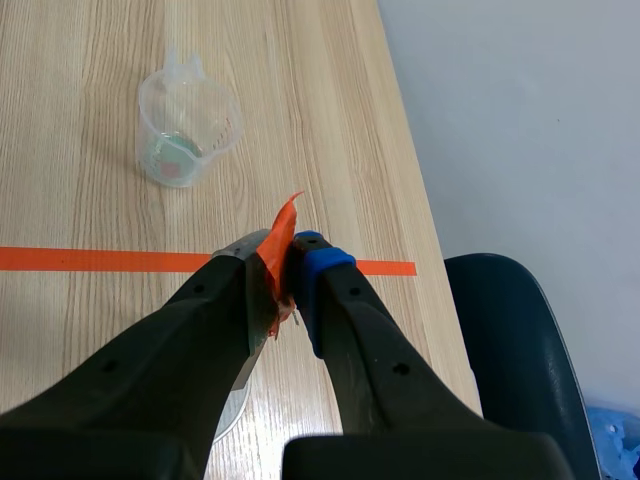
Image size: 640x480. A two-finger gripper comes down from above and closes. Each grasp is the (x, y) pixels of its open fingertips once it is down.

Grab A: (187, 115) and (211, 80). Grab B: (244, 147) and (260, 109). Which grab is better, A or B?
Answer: A

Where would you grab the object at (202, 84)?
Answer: [[121, 142], [161, 123]]

